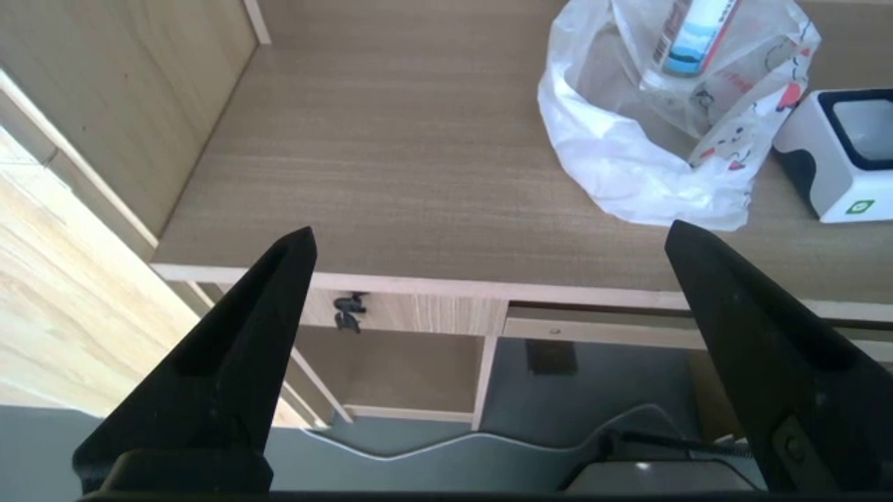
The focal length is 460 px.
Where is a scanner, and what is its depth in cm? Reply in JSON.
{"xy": [844, 159], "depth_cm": 39.0}
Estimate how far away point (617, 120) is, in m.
0.385
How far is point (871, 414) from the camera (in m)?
0.071
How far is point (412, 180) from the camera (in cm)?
44.3
